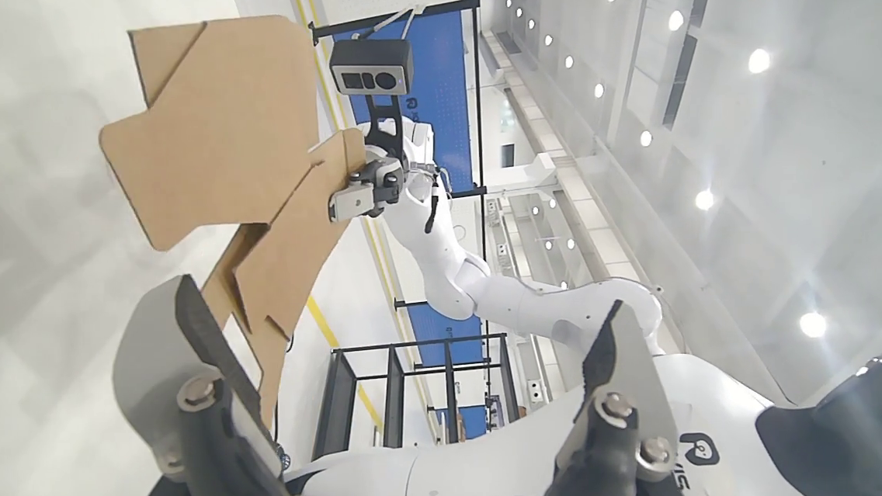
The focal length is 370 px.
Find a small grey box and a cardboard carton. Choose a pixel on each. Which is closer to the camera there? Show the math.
Small grey box: pixel (365, 66), depth ≈ 29.8 cm
Cardboard carton: pixel (223, 143), depth ≈ 15.0 cm
Compare the depths: 15.0 < 29.8
Closer: cardboard carton
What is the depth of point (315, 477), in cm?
58.9
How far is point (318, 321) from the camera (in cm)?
228.8
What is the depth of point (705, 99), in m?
3.839
